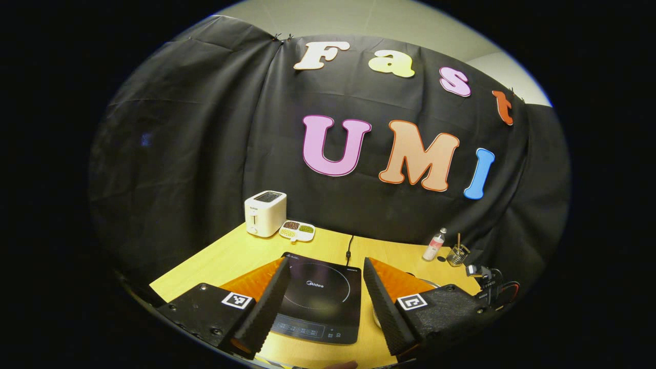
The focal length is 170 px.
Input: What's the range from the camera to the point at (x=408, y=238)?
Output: I'd estimate 72.9 centimetres.
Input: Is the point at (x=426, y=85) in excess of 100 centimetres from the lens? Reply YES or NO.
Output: NO.
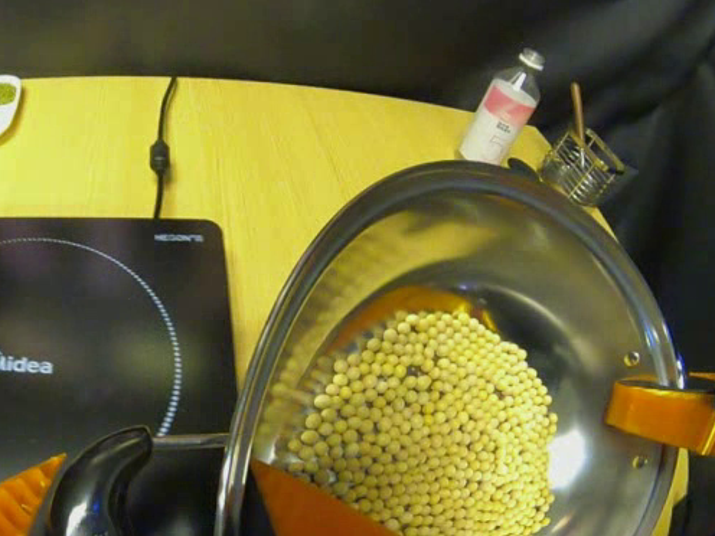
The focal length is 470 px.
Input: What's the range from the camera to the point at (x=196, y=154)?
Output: I'd estimate 41.3 centimetres.
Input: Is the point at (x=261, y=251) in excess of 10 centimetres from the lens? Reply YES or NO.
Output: YES.
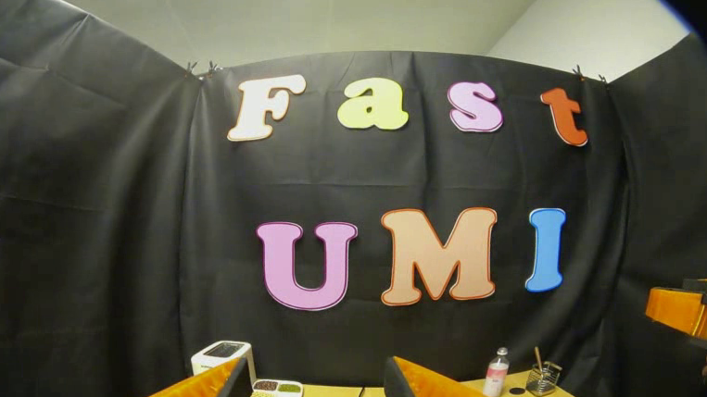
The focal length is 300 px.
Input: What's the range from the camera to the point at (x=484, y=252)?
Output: I'd estimate 79.5 centimetres.
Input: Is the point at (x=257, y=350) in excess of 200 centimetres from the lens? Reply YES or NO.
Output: NO.
